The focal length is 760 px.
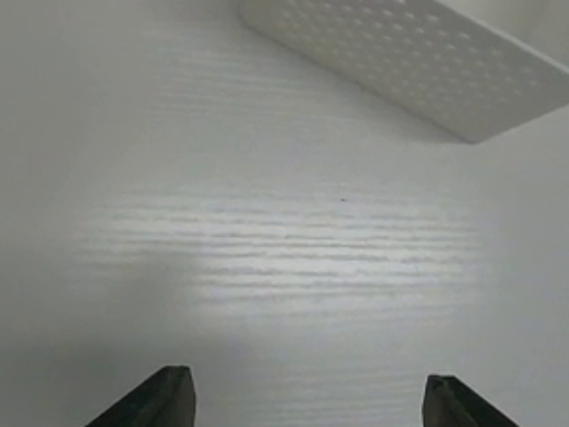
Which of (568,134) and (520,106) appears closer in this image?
(520,106)

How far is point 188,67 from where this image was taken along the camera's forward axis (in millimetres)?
320

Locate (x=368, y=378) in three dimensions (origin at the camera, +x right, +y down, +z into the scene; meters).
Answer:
(0.036, 0.071, 0.320)

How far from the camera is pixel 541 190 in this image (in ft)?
1.12

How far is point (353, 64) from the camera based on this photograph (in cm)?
30.7

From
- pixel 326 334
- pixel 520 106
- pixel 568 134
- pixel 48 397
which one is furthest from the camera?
pixel 568 134

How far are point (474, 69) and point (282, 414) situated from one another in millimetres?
158

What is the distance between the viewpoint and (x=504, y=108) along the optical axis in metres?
0.28

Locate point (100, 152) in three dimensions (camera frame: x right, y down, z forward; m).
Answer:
(-0.074, -0.024, 0.311)

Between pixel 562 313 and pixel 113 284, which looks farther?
pixel 562 313

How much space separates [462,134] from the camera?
0.33 m

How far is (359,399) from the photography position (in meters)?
0.32

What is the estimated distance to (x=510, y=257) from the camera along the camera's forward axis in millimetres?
336

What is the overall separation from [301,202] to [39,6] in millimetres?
131

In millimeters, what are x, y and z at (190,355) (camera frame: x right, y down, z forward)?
(-39, 59, 309)

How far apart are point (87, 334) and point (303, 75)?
0.460ft

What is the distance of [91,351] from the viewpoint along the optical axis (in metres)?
0.30

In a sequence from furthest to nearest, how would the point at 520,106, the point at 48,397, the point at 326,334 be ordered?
the point at 326,334 → the point at 48,397 → the point at 520,106

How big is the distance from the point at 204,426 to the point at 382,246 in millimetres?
107

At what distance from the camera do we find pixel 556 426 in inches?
13.09

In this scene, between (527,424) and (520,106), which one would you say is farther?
(527,424)

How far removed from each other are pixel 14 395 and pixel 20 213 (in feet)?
0.24

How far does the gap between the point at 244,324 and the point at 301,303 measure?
2.6 centimetres
